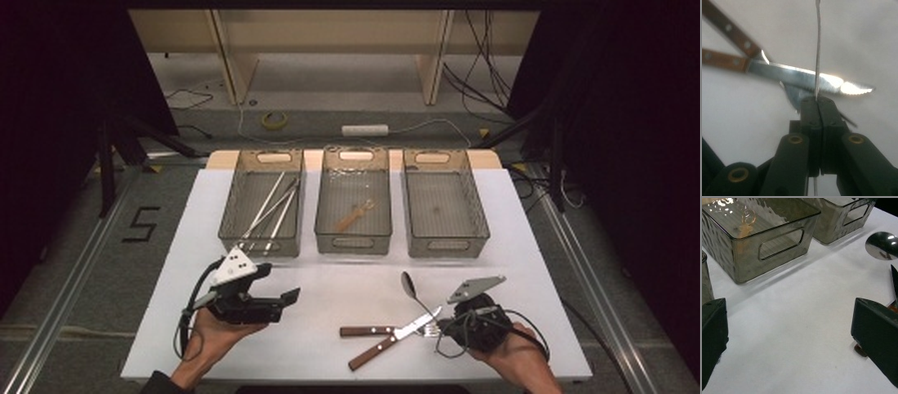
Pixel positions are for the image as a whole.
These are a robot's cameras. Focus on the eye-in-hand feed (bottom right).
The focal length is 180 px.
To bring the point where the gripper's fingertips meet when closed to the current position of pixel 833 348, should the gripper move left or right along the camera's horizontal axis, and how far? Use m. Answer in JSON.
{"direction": "right", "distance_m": 0.044}

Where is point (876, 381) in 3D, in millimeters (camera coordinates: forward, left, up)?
(203, -81, -92)

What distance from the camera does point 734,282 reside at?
0.249 m

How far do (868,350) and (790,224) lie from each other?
19.5 centimetres

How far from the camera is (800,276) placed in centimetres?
28.5

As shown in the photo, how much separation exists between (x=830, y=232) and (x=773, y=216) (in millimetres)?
118

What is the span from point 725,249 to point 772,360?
14.9 centimetres

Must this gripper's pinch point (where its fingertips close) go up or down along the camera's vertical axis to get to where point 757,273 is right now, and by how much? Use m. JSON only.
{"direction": "up", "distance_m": 0.041}

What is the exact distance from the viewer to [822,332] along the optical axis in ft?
0.747

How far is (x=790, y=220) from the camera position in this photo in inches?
12.70

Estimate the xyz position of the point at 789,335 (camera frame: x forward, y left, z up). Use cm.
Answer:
(21.5, 1.3, -4.8)

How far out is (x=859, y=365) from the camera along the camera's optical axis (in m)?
0.210

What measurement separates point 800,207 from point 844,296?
162mm

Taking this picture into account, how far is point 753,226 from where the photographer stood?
1.144 feet

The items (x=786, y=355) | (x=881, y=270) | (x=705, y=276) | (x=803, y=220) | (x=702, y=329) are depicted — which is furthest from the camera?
(x=881, y=270)

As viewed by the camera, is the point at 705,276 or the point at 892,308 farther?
the point at 892,308

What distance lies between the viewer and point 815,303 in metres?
0.256

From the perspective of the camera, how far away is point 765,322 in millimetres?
218

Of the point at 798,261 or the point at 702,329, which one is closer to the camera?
the point at 702,329

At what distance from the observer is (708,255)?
0.894 feet

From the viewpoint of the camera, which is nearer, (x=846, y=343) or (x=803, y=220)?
(x=846, y=343)

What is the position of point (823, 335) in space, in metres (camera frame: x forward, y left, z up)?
(0.225, -0.029, -0.049)

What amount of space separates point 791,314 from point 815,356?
0.201 ft

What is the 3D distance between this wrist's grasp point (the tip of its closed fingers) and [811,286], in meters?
0.166

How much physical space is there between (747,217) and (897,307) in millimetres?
322

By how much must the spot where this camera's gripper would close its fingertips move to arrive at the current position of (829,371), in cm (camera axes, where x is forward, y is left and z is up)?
(8.4, -3.8, -7.5)

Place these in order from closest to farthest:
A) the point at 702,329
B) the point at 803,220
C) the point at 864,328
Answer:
the point at 702,329 < the point at 864,328 < the point at 803,220
